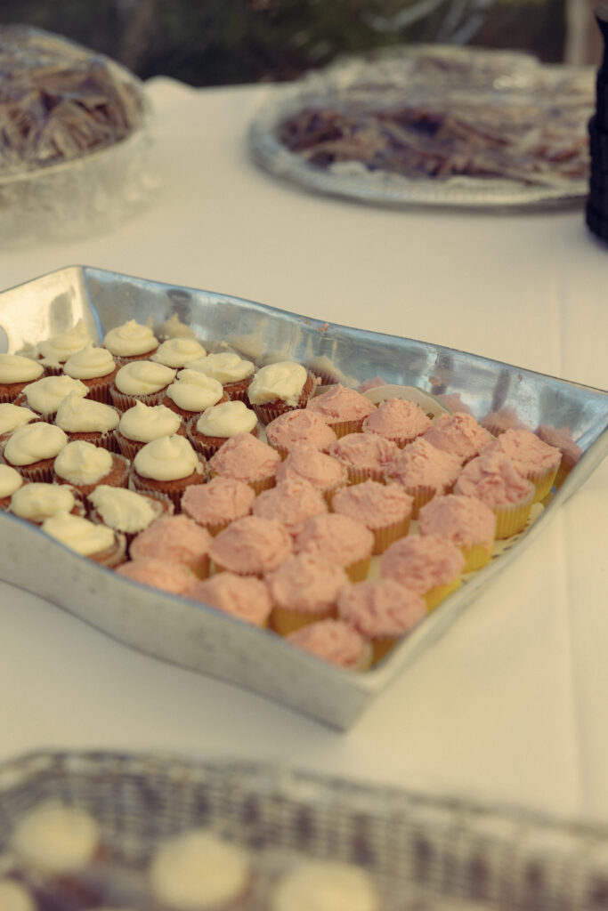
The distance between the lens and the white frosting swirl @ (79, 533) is 770mm.
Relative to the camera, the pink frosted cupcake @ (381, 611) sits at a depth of 706mm.
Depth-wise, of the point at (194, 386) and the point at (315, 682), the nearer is the point at (315, 682).
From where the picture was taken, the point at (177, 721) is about 703mm away.
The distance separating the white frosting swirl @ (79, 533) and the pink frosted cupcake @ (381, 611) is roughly 184mm.
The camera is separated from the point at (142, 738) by 694mm.
